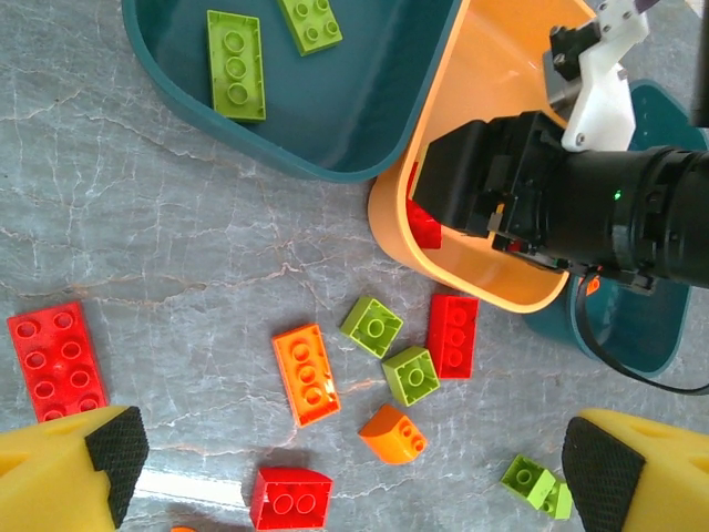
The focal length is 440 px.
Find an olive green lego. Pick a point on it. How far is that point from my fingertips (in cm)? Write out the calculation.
Where the fingertips would meet: pixel (354, 428), depth ≈ 9.4 cm
Olive green lego: pixel (372, 326), depth ≈ 31.4 cm
Forward = object depth − fingertip depth = 31.4 − 9.4 = 22.0 cm
Right of the fingertips ≈ 1.6 cm
Down from the fingertips ≈ 0.8 cm
Total distance = √(forward² + right² + down²) = √(22.0² + 1.6² + 0.8²) = 22.1 cm
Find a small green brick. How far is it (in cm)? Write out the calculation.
Pixel: (410, 371)
Edge pixels: (401, 353), (422, 396)
Size in pixels = √((422 − 401)² + (396 − 353)²) = 48 px
Real size ≈ 3.6 cm
Distance = focal length × real size / size in pixels = 440 × 3.6 / 48 = 33.0 cm
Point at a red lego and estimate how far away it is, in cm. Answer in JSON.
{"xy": [50, 337], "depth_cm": 22.6}
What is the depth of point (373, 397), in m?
0.333
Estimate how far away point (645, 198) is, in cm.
17.7
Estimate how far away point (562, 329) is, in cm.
34.4
